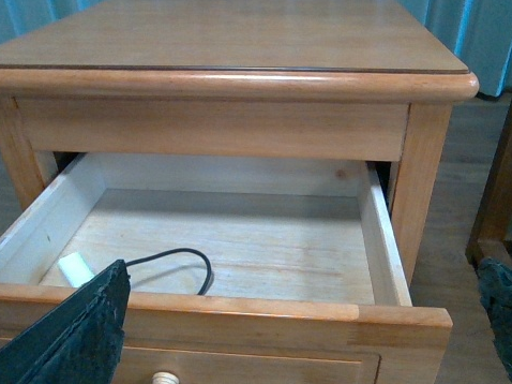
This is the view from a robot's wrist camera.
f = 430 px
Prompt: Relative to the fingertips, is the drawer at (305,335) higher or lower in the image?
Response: Lower

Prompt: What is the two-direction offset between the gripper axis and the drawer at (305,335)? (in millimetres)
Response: Right 19 millimetres, down 151 millimetres

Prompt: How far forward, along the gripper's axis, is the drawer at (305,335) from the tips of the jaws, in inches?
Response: 4.2 inches

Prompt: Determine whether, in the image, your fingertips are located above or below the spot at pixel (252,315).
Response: Above

